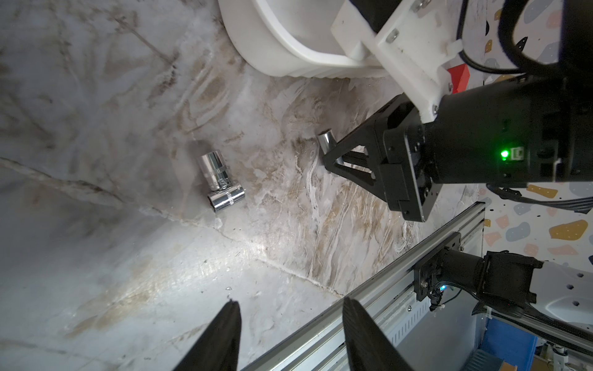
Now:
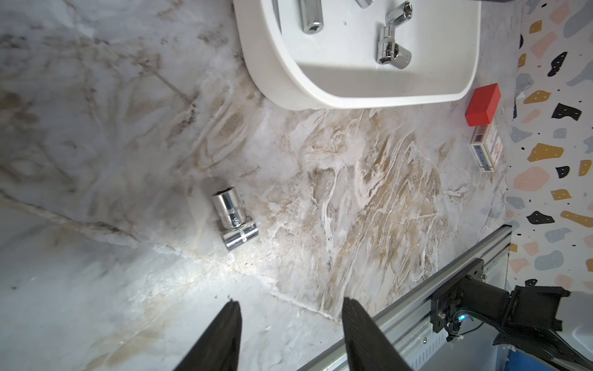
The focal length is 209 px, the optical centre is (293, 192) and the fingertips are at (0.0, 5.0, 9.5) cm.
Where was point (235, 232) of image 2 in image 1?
[222, 194]
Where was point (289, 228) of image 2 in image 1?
[275, 195]
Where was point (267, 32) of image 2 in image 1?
out of view
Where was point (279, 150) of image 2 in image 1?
[263, 117]
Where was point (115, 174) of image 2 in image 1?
[95, 132]
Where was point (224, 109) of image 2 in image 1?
[205, 73]
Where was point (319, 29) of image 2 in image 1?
out of view
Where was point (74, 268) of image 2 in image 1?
[57, 227]
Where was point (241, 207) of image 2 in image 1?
[226, 171]
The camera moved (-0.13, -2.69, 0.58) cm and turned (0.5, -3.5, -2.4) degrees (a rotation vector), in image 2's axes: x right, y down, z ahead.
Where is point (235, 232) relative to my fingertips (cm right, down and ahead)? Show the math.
Same point in image 1: (222, 194)
Lens distortion: small
Corrected for the turn = (222, 194) rotated by (-0.5, 3.5, 2.4) degrees = (236, 193)
Disparity in y = 193 - 232 = -39 px
Pixels from centre = 193 - 192 = 1 px
Depth = (focal length · move down - pixels from centre · move ahead) / disparity = (209 · (-2.69) - 1 · 0.58) / (-39) = (-562.21 - 0.58) / (-39) = -562.79 / (-39) = 14.4 cm
Right of the camera ≈ -4.0 cm
Down from the camera ≈ 2.6 cm
From the fingertips = (right, down, depth) - fingertips = (-4.0, 2.6, 14.4) - (0.0, 5.0, 9.5) = (-4.0, -2.4, 4.9) cm
Is that point where the fingertips would close? no
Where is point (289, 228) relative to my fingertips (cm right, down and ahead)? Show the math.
Same point in image 1: (275, 195)
Lens distortion: small, but non-square pixels can throw off triangulation
Estimated depth ≈ 19.3 cm
Right of the camera ≈ -0.3 cm
Down from the camera ≈ 3.1 cm
From the fingertips = (right, down, depth) - fingertips = (-0.3, 3.1, 19.3) - (0.0, 5.0, 9.5) = (-0.3, -1.9, 9.8) cm
Is that point where the fingertips would close? no
